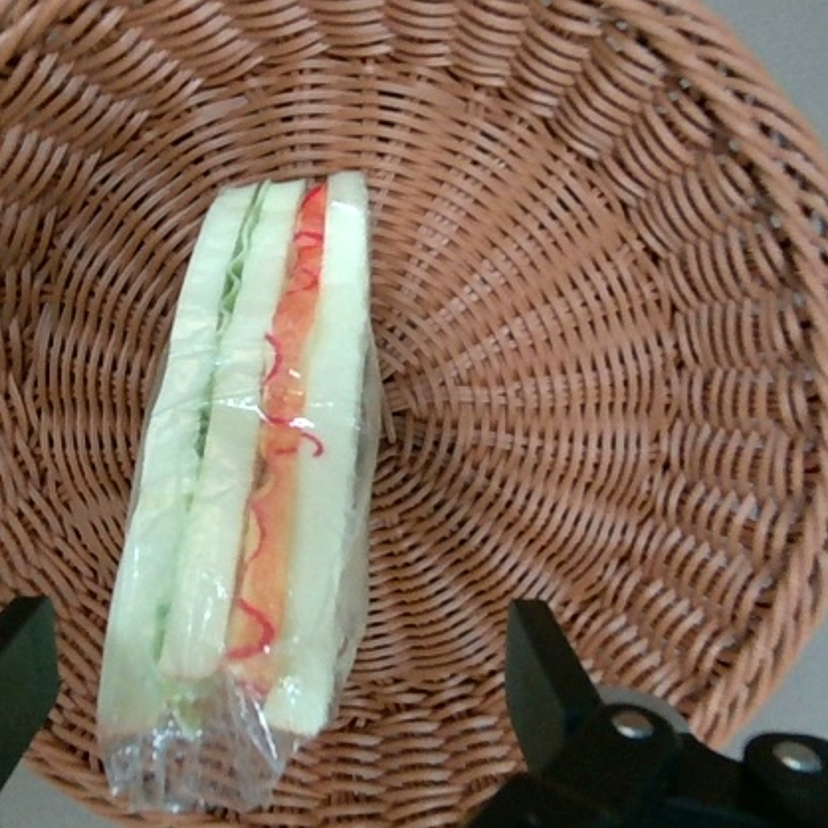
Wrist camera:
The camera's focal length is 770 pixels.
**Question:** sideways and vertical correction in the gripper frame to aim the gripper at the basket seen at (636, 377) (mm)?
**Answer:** right: 106 mm, then up: 34 mm

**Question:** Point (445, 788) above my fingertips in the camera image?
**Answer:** no

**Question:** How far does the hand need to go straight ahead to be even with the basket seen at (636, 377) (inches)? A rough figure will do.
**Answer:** roughly 3 in

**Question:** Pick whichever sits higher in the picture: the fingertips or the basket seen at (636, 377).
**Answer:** the basket seen at (636, 377)

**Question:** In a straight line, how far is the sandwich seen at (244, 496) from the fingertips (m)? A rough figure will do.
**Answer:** roughly 0.03 m

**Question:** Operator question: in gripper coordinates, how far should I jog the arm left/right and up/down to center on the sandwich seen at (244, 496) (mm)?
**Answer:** left: 10 mm, then up: 22 mm

